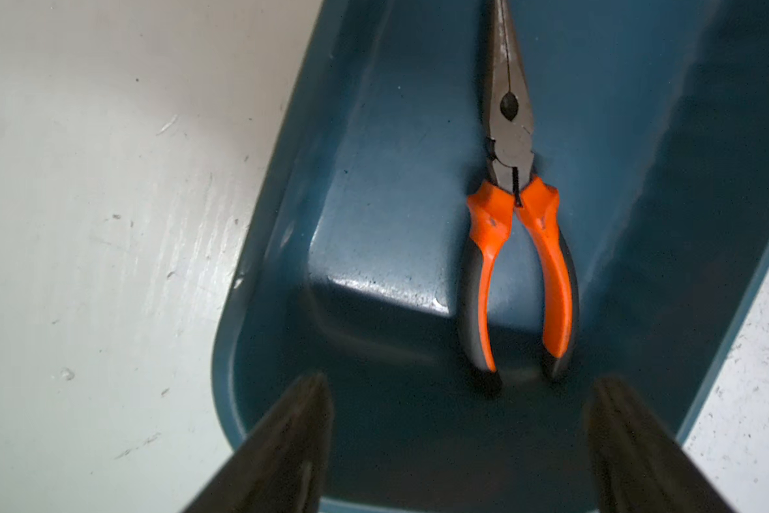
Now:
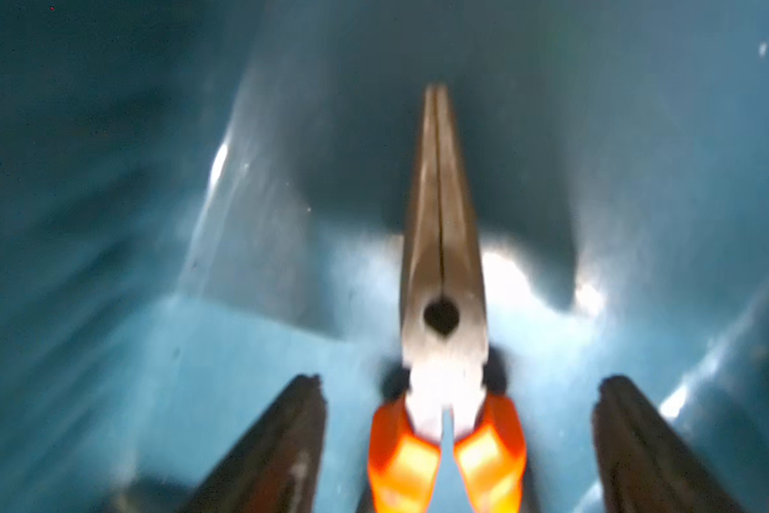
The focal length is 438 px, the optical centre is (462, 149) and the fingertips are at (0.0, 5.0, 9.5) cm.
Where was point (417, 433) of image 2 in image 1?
[499, 186]
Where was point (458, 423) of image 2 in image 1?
[520, 179]
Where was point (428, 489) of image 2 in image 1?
[509, 216]
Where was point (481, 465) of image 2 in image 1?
[536, 198]
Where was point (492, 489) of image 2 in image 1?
[543, 213]
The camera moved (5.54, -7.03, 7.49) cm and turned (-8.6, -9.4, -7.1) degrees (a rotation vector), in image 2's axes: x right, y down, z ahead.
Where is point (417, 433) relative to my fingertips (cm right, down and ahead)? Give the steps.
Match in image 1: (499, 186)
Lens distortion: small
Corrected for the turn = (499, 186) rotated by (8.6, 9.4, 7.1) degrees = (572, 129)
Shift in y = 129 - 433 = -304 px
Pixels from centre = 129 - 149 = -20 px
Depth = (focal length * move down - pixels from centre * move ahead) / shift = (438 * (-7.03) - (-20) * 7.49) / (-304) = (-3079.14 - (-149.8)) / (-304) = -2929.34 / (-304) = 9.6 cm
Right of the camera ~ -1.0 cm
Down from the camera ~ 5.9 cm
Offset = (right, down, depth) - fingertips = (-1.0, 5.9, 9.6) - (0.0, 5.0, 9.5) = (-1.0, 0.9, 0.1) cm
Is that point where the fingertips would close? yes
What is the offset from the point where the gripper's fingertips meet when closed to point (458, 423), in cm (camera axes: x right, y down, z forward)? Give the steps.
Match in image 1: (520, 179)
Lens distortion: small
Corrected for the turn = (520, 179) rotated by (8.6, 9.4, 7.1) degrees = (595, 125)
Shift in y = 125 - 423 = -298 px
Pixels from centre = 125 - 149 = -24 px
Depth = (focal length * move down - pixels from centre * move ahead) / shift = (438 * (-7.03) - (-24) * 7.49) / (-298) = (-3079.14 - (-179.76)) / (-298) = -2899.38 / (-298) = 9.7 cm
Right of the camera ~ -0.1 cm
Down from the camera ~ 5.7 cm
Offset = (right, down, depth) - fingertips = (-0.1, 5.7, 9.7) - (0.0, 5.0, 9.5) = (-0.1, 0.7, 0.2) cm
Is that point where the fingertips would close? yes
